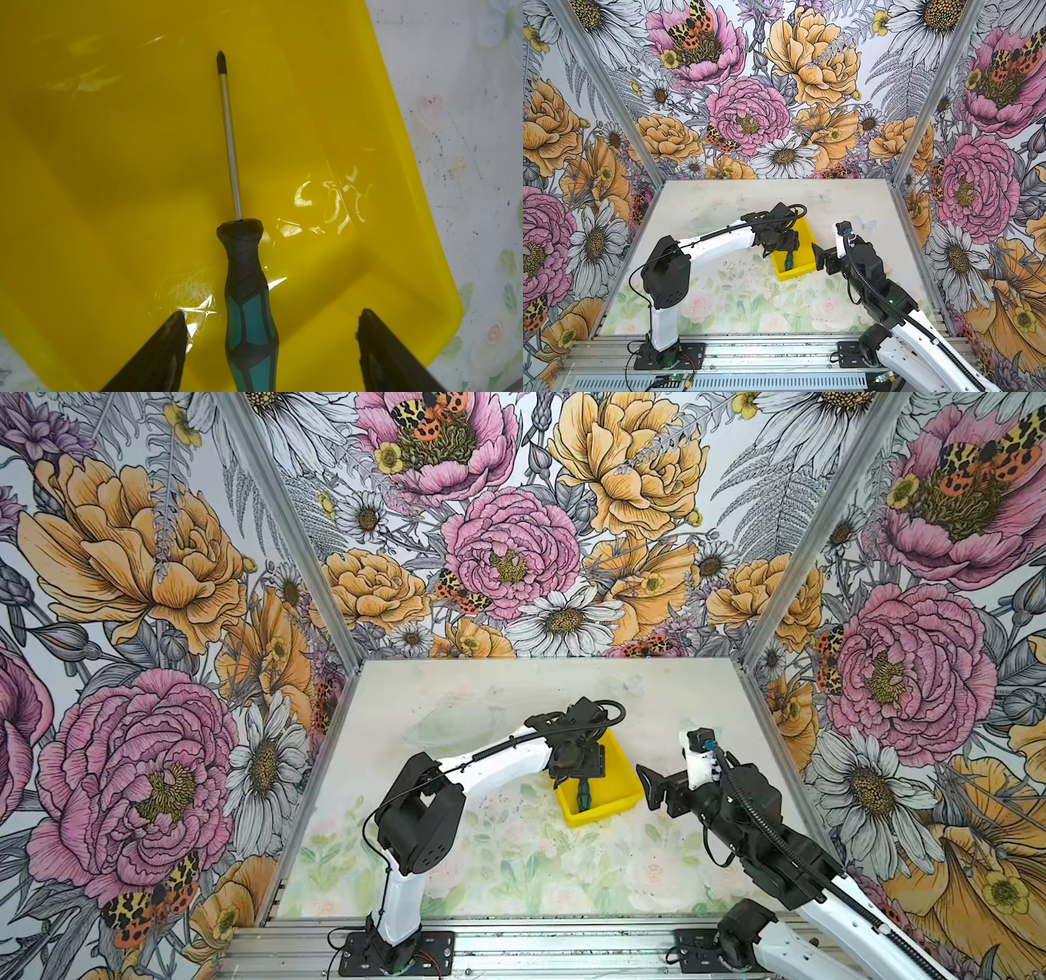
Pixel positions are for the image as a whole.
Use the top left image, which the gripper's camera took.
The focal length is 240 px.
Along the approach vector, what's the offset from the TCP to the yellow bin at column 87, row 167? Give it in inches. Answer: Close to 2.6 inches.
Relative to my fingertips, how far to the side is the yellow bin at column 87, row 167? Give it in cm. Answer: Best guess: 10.4 centimetres left.
